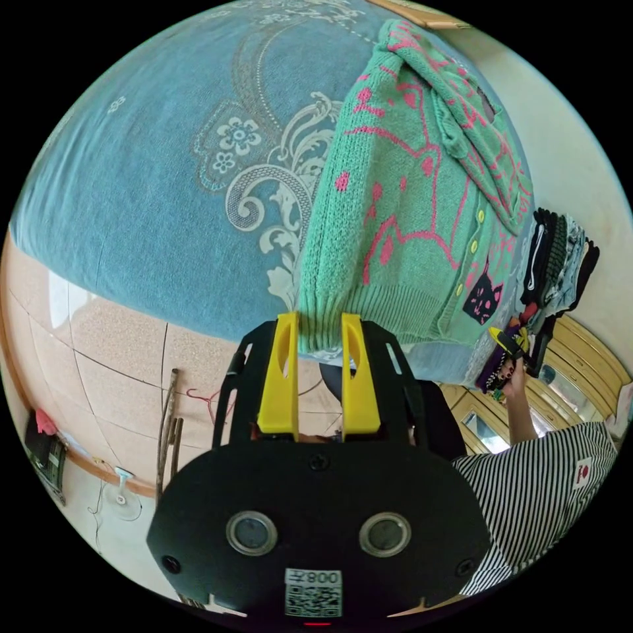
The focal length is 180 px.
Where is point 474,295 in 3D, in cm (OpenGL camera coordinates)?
(48.1, 8.4, -44.9)

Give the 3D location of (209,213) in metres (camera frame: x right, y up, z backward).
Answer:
(-0.126, 0.124, -0.169)

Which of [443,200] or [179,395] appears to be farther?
[179,395]

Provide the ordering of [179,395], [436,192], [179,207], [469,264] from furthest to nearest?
[179,395] → [469,264] → [436,192] → [179,207]

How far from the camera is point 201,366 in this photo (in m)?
1.003

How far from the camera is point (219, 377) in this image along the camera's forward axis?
108.9cm

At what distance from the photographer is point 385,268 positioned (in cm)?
28.3

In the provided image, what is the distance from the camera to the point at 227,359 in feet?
3.454

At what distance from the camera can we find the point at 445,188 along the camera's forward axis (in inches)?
10.24

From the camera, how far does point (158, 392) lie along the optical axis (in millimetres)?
917

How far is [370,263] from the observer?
0.267 metres

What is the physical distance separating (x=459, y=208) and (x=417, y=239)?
7.07 inches

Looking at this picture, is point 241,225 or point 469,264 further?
point 469,264

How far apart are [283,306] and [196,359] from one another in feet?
3.342

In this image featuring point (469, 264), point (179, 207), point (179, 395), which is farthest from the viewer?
point (179, 395)

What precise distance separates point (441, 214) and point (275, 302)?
360mm

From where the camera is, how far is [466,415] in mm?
1836

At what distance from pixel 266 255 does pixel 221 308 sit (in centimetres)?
9.0

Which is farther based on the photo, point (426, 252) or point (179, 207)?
point (426, 252)

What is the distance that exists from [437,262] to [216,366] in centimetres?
122.8

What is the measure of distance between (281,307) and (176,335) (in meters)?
0.942

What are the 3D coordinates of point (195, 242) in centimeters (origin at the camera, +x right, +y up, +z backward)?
(-14.4, 9.3, -17.6)

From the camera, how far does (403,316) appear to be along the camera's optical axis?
0.351m
